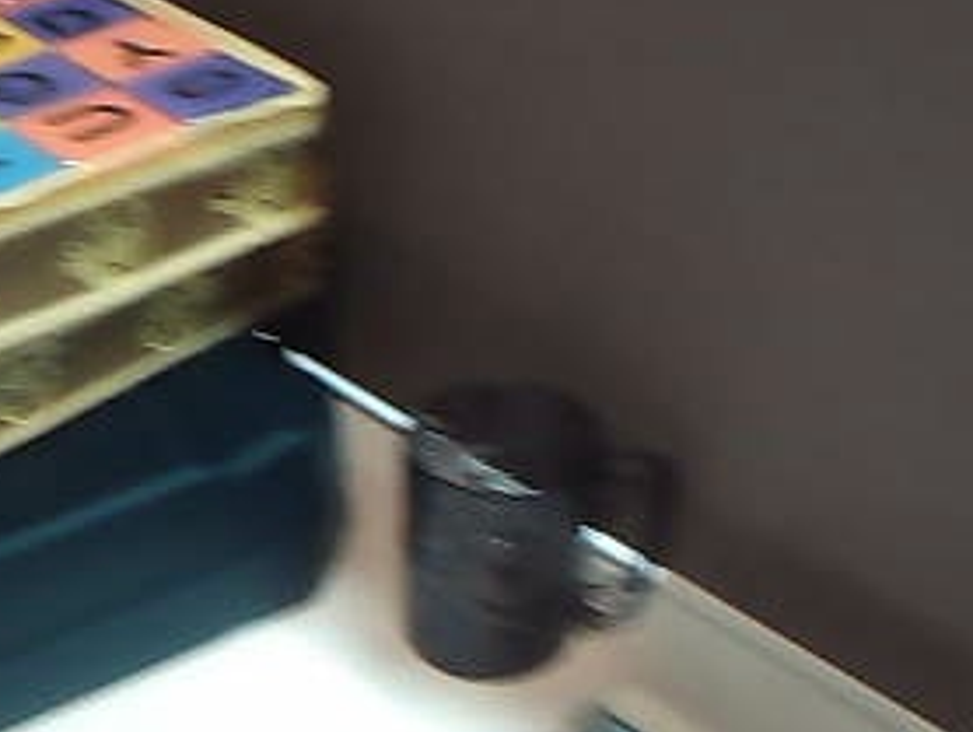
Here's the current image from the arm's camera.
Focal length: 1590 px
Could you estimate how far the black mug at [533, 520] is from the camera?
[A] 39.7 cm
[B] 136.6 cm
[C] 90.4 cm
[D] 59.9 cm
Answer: [D] 59.9 cm
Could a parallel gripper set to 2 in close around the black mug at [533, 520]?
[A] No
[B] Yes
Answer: [A] No
